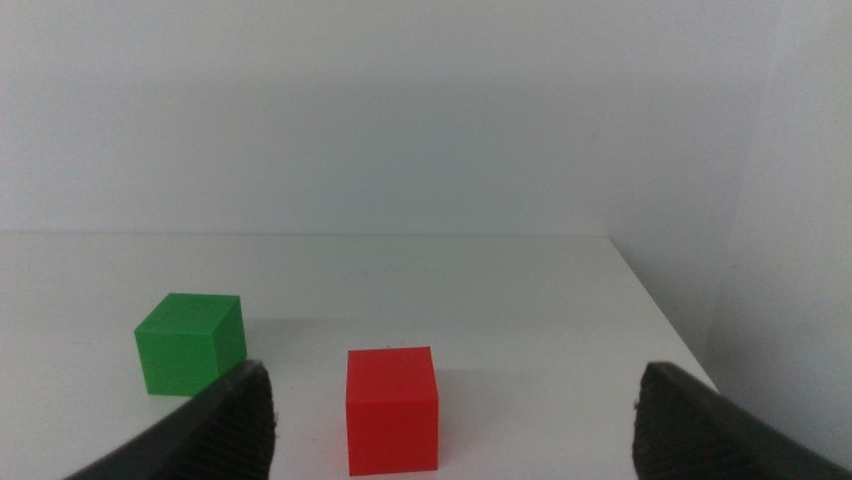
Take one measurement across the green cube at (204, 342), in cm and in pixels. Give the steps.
Real size ≈ 6.8 cm
Endpoints: (139, 349), (243, 339)
Size in the image = √((243 − 139)² + (349 − 339)²) = 104 px
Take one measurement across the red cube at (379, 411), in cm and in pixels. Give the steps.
Real size ≈ 4.9 cm
Endpoints: (345, 413), (438, 408)
Size in the image = √((438 − 345)² + (413 − 408)²) = 93 px
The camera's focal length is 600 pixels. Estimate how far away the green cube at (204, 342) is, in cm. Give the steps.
Depth = focal length × real size ÷ size in the image = 600 × 6.8 ÷ 104 = 39.2 cm
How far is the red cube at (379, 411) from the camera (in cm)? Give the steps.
Depth = focal length × real size ÷ size in the image = 600 × 4.9 ÷ 93 = 31.6 cm
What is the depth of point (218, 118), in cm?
60.6
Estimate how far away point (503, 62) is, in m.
0.58
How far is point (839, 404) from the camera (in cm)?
49.6
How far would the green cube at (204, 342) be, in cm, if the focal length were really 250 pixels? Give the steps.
Depth = focal length × real size ÷ size in the image = 250 × 6.8 ÷ 104 = 16.3 cm
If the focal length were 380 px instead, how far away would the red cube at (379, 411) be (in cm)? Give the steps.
Depth = focal length × real size ÷ size in the image = 380 × 4.9 ÷ 93 = 20.0 cm
